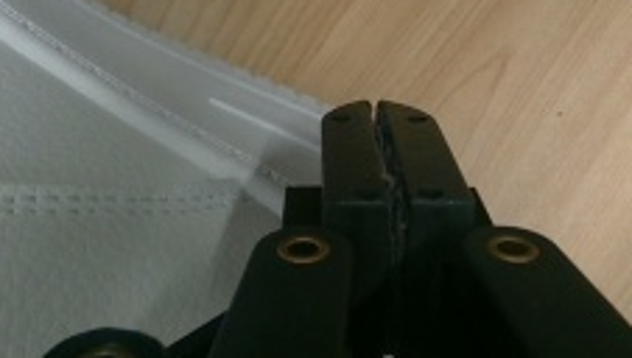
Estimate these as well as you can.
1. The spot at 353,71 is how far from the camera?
approximately 19.0 centimetres
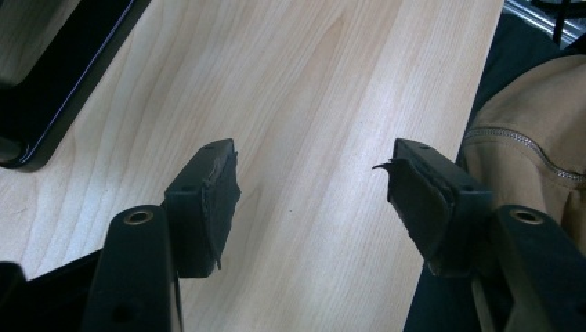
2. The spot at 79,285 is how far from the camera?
approximately 6.7 centimetres
